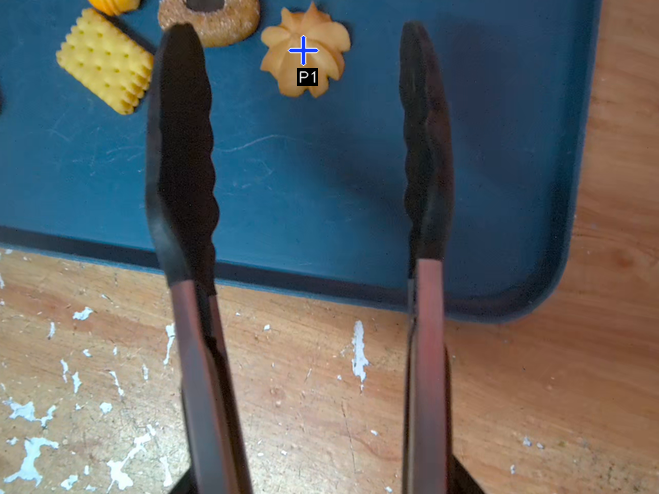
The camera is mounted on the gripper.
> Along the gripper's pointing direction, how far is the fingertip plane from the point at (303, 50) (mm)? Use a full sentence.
For the fingertips to be even with the point at (303, 50), the arm must advance 138 mm.
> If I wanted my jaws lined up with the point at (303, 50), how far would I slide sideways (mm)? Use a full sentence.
The lateral offset of the point at (303, 50) from the gripper fingertips is 13 mm left.
